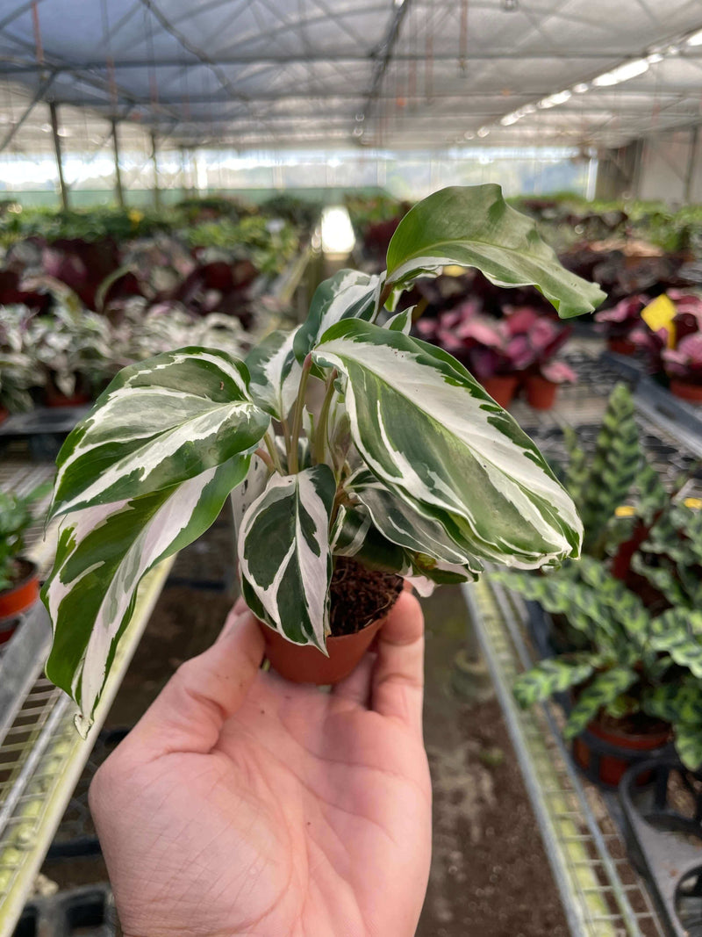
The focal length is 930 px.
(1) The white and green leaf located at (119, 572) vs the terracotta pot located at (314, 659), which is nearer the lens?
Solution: The white and green leaf
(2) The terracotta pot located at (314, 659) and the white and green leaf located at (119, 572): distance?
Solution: 13.9 centimeters
